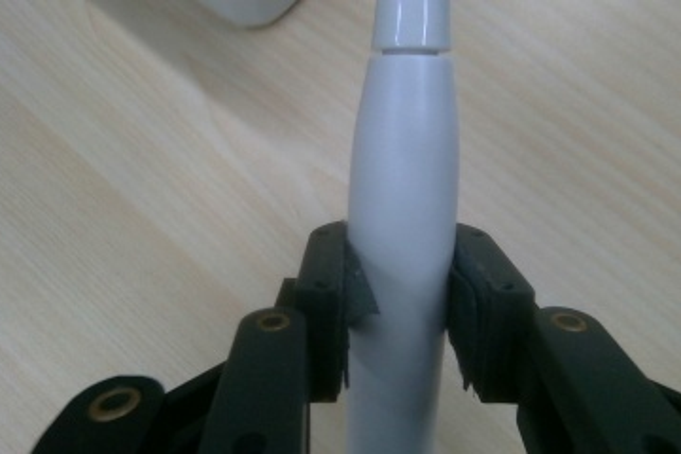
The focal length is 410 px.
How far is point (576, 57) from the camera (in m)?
0.202
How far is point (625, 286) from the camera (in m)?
0.182
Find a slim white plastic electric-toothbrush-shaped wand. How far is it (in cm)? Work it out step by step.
Position in the image: (403, 180)
Edges: (349, 226), (454, 226)
Size in pixels = 454 - 349 = 105 px
True size ~ 2.3 cm
Distance from the camera = focal length * true size / size in pixels = 410 * 2.3 / 105 = 9.0 cm
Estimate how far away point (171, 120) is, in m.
0.203
